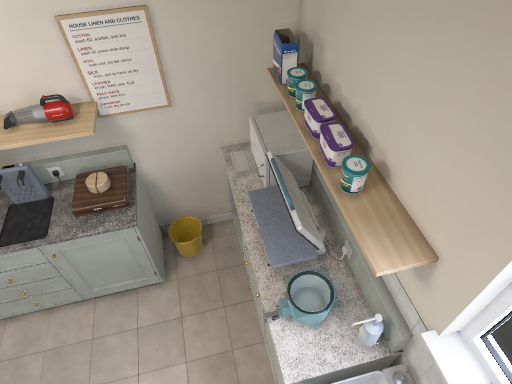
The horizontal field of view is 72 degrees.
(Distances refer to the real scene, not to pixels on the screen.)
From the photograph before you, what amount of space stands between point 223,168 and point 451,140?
76.94 inches

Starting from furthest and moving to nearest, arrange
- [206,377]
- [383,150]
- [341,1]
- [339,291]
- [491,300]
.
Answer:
[206,377]
[339,291]
[341,1]
[383,150]
[491,300]

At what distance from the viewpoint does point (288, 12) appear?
205.0cm

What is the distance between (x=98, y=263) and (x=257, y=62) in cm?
172.2

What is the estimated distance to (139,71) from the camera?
2072mm

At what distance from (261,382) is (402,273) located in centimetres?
139.1

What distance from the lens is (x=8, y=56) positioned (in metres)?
1.86

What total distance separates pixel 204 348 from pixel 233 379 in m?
0.30

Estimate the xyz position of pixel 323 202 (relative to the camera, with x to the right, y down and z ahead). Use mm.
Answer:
(417, 65, 2172)

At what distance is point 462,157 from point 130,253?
2099 millimetres

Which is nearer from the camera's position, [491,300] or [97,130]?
[491,300]

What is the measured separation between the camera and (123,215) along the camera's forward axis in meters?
2.23

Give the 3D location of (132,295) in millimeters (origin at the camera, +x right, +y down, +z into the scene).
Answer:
(-987, 827, 2812)

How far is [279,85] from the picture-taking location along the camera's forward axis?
2015 mm

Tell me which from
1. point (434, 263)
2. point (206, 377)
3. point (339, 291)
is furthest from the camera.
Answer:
point (206, 377)

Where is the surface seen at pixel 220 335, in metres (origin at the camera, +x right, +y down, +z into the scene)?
(-0.260, 1.052, 2.579)

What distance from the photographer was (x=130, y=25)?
1881 mm

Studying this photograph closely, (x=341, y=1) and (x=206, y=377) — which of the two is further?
(x=206, y=377)

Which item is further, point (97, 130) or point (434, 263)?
point (97, 130)

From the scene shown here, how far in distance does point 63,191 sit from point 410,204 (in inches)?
85.30

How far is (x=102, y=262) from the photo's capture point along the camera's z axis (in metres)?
2.43

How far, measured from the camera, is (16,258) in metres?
2.18

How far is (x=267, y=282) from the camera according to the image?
6.202ft
